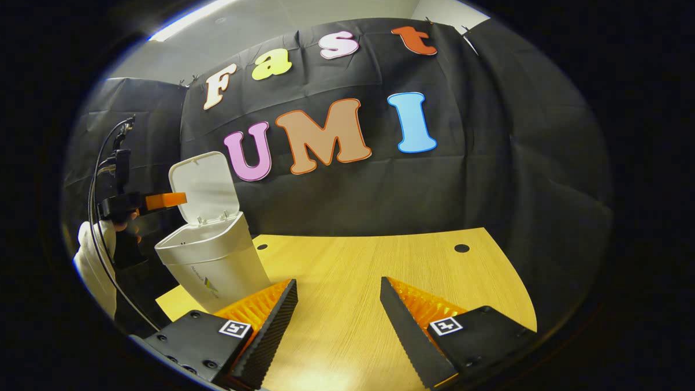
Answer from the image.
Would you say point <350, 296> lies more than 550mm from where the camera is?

Nope.

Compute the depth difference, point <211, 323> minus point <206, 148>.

About -794mm.

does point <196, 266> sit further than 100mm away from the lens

Yep.

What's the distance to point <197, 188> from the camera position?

About 368mm.

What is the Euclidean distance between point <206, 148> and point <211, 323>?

About 1153mm.

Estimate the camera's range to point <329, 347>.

About 249mm.

